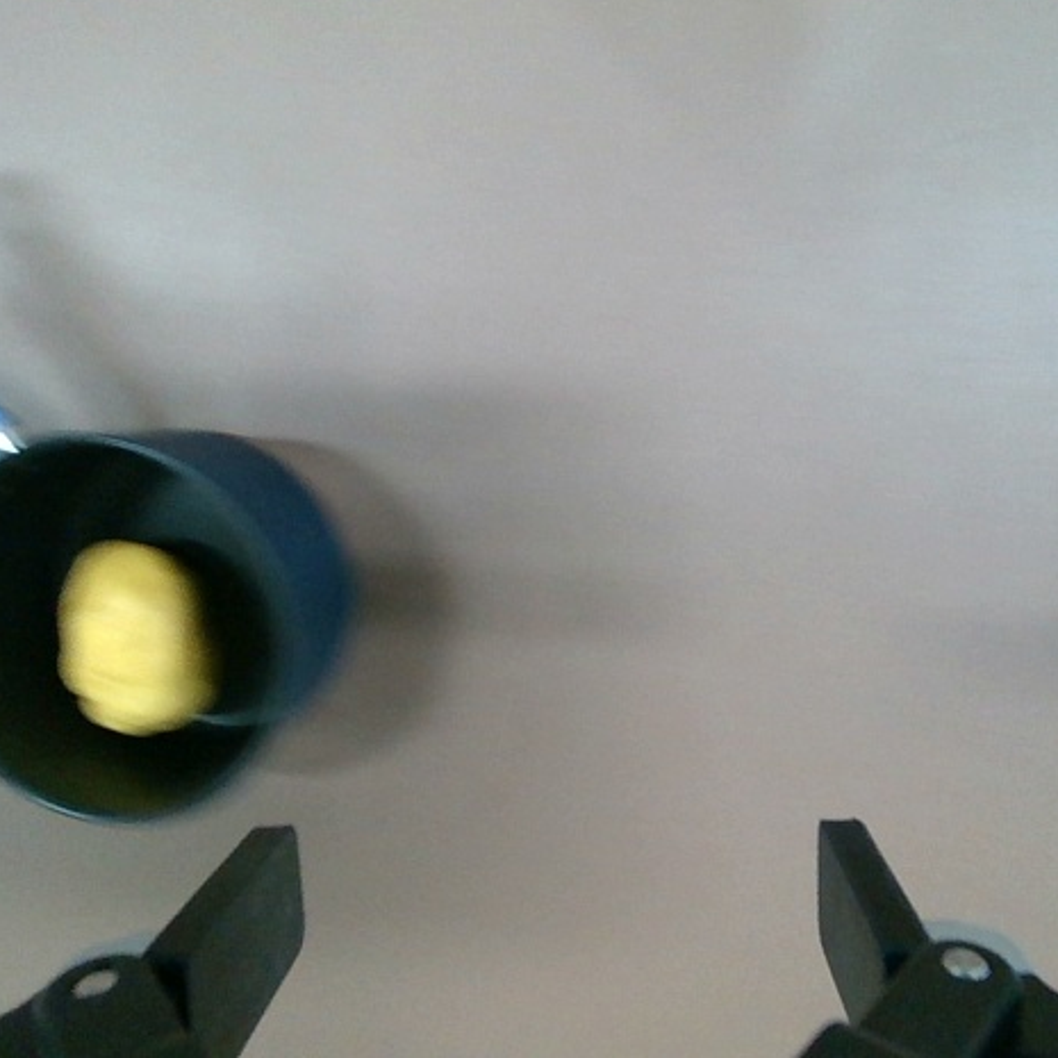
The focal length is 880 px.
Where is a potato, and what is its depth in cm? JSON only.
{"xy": [137, 631], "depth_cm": 40.1}
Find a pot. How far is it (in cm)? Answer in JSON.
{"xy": [310, 588], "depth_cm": 38.7}
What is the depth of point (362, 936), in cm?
47.5
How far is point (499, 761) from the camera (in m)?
0.45
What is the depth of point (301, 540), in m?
0.39
